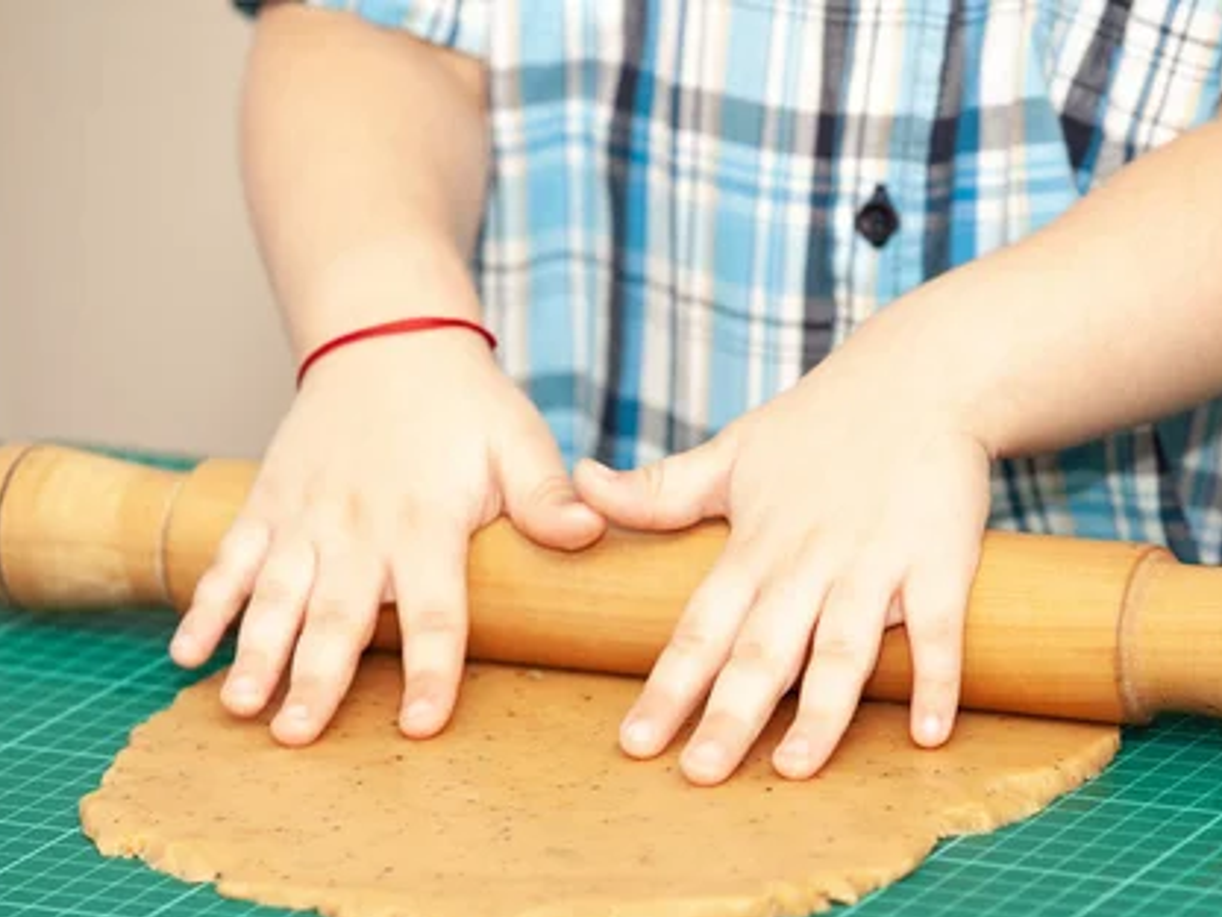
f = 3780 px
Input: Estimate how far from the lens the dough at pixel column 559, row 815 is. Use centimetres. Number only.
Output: 83.9
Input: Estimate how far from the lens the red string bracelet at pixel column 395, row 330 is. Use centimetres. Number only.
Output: 95.0
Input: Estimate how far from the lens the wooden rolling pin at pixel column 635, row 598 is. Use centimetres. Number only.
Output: 90.9
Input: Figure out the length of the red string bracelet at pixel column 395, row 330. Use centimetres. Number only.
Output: 4.8
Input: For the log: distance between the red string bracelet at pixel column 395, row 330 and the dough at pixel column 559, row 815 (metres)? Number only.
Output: 0.166
